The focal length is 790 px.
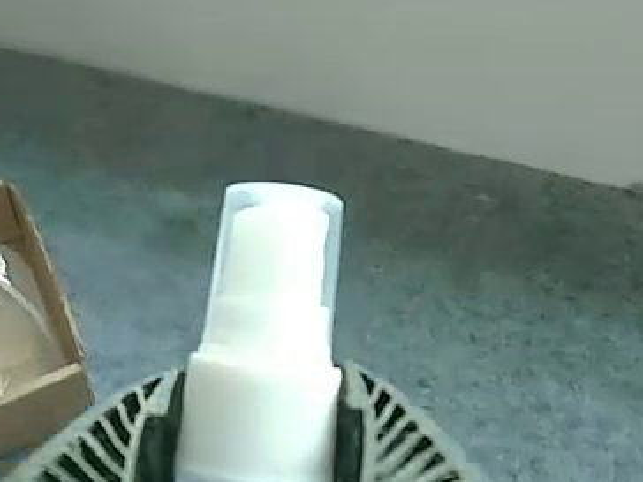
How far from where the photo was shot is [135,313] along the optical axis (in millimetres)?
441

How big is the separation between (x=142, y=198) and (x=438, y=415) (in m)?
0.234

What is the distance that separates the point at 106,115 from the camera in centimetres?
56.7

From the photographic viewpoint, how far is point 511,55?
1.568 ft

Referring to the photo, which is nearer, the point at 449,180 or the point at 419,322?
the point at 419,322

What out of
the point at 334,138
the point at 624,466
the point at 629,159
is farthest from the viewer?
the point at 334,138

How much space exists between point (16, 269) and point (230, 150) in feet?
0.530

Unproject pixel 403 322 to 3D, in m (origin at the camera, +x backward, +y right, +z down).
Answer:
(-0.437, 0.045, 0.044)

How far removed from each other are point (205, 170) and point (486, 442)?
25.3 centimetres

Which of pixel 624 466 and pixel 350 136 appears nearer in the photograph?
pixel 624 466

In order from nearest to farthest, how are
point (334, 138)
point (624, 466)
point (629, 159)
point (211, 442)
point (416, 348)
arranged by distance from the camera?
point (211, 442) → point (624, 466) → point (416, 348) → point (629, 159) → point (334, 138)

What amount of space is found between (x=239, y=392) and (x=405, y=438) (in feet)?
0.078

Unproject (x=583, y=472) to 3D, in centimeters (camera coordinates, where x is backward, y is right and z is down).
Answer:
(-37.5, 12.0, 10.6)

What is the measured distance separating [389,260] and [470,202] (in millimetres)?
72

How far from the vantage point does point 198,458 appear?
0.368 ft

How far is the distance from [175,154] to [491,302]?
0.763ft

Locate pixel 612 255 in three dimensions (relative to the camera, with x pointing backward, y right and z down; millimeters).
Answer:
(-469, 166, 8)

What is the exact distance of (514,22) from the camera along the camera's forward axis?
463mm

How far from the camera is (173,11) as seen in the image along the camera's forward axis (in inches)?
21.69

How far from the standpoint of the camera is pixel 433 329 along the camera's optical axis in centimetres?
43.3

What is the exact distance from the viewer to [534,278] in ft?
1.503

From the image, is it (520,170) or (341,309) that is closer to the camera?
(341,309)

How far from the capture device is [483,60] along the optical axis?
0.488 meters
